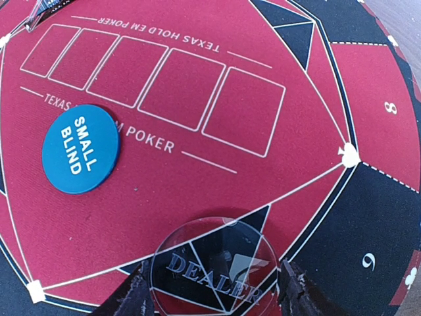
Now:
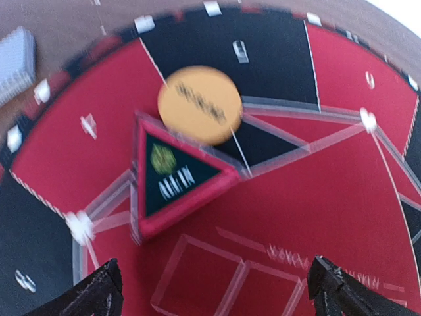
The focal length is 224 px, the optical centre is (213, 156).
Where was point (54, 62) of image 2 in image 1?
out of view
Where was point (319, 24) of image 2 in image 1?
out of view
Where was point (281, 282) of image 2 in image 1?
[103, 37]
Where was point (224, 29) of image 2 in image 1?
out of view
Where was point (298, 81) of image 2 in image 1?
out of view
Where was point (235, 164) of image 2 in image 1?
out of view
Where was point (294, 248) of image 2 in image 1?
[118, 17]
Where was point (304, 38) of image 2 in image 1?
out of view
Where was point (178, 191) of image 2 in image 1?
[57, 3]
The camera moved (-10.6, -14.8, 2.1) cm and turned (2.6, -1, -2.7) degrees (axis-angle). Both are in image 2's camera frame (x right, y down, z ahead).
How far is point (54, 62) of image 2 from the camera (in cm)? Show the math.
Same point in image 1: out of view, so can't triangulate
Estimated depth ≈ 13.9 cm
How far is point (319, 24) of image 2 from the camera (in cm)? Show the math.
Same point in image 1: out of view, so can't triangulate
Estimated depth ≈ 16.6 cm
